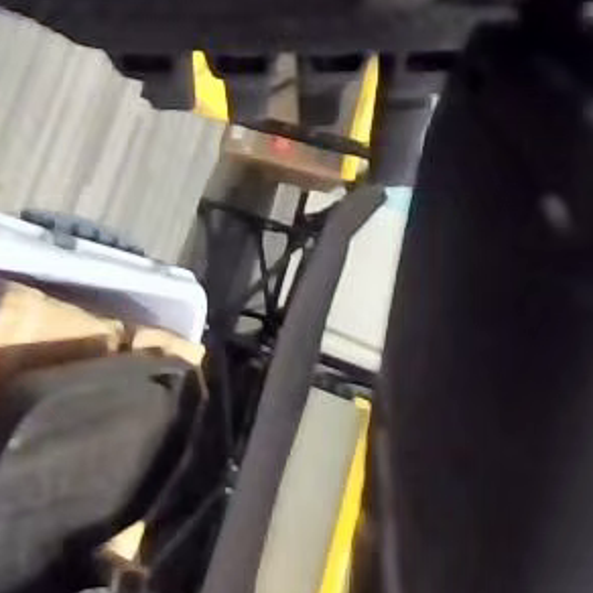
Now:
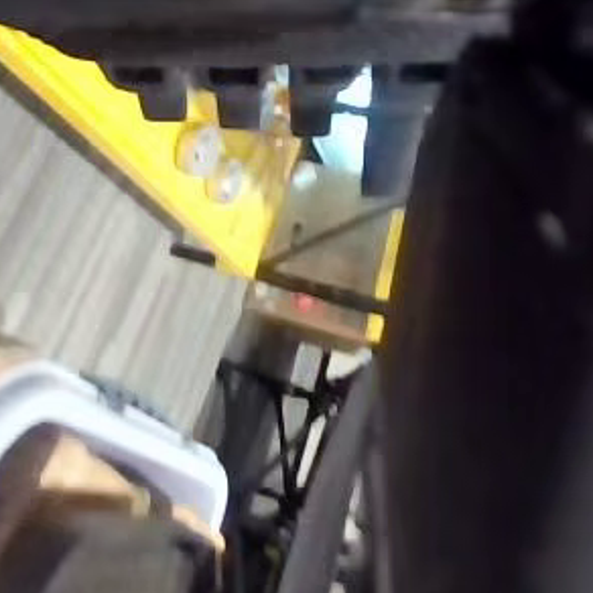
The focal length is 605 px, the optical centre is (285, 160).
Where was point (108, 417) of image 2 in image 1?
[58, 255]
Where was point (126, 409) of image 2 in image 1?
[81, 244]
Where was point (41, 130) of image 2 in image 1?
out of view
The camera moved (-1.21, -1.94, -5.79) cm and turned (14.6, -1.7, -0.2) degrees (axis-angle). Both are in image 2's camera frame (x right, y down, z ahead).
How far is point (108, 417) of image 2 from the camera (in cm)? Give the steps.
Same point in image 1: (58, 255)
Lens distortion: small
With the camera's turn undone = (58, 255) rotated by (-14.6, 1.7, 0.2) degrees = (61, 420)
Shift in x = 61 - 108 = -47 px
Pixels from centre = 61 - 285 = -224 px
Depth = (focal length * move right - pixels from centre * move ahead) / shift = (605 * (-1.21) - (-224) * (-5.79)) / (-47) = (-732.05 - 1296.96) / (-47) = -2029.01 / (-47) = 43.2 cm
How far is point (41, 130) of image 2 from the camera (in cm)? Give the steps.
Same point in image 1: out of view, so can't triangulate
Estimated depth ~ 108.9 cm
